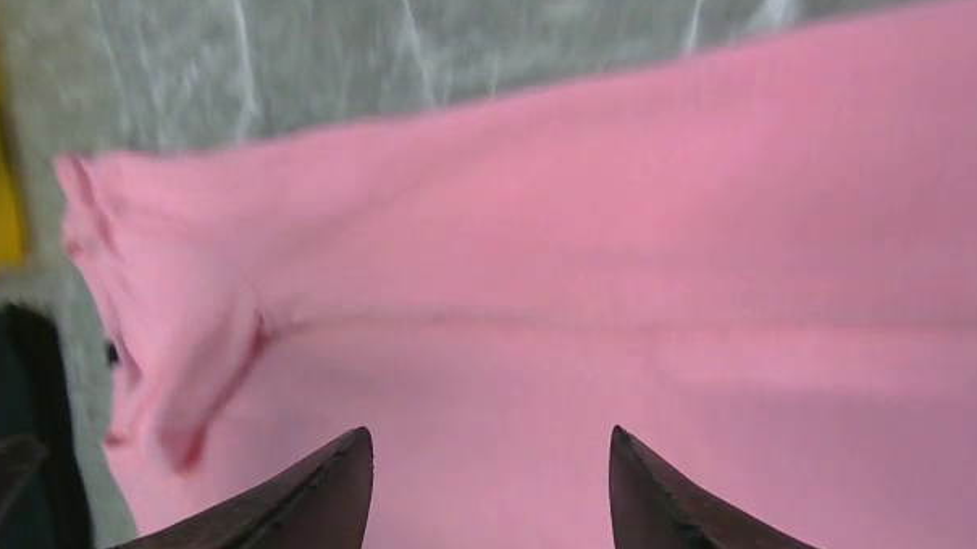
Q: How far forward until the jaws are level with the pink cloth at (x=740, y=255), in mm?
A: 94 millimeters.
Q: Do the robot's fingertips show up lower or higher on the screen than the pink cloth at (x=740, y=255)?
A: Lower.
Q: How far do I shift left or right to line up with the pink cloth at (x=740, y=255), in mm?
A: Right 87 millimeters.
